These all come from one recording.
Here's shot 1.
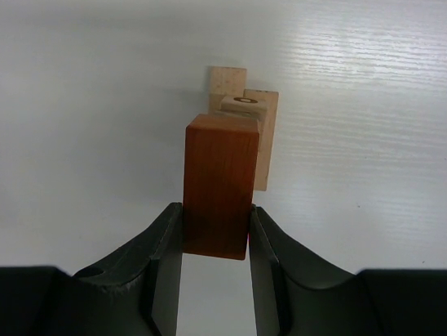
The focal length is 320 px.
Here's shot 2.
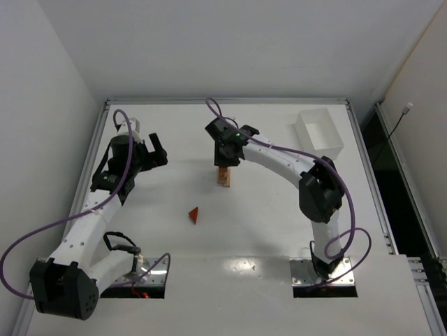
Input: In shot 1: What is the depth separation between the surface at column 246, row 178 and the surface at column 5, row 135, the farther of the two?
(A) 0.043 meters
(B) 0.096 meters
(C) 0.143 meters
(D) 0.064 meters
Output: C
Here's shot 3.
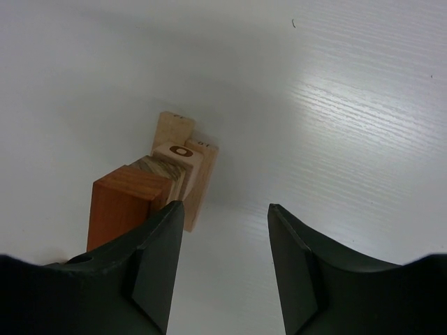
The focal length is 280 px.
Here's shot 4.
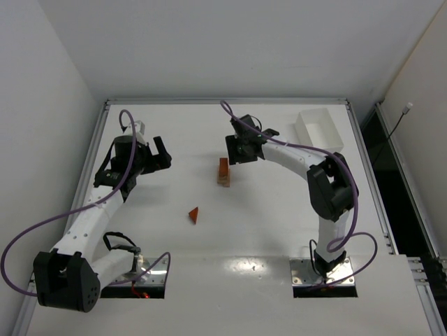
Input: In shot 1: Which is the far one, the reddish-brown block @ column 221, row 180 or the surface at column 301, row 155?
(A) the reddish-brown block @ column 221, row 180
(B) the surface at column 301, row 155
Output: B
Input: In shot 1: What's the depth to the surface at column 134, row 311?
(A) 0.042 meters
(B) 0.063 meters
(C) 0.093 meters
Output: B
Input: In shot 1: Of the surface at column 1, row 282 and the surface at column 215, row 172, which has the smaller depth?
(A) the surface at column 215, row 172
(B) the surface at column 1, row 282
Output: B
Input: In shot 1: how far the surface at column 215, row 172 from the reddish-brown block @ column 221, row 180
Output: 0.004 meters
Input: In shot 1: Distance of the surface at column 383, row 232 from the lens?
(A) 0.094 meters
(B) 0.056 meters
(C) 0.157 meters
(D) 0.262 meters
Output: D
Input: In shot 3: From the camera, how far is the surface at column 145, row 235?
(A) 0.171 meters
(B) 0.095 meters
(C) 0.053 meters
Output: B
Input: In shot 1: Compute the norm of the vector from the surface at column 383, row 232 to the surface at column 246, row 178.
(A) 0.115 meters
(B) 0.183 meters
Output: B
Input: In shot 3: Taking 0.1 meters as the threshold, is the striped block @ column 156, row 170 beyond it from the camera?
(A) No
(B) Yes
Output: B
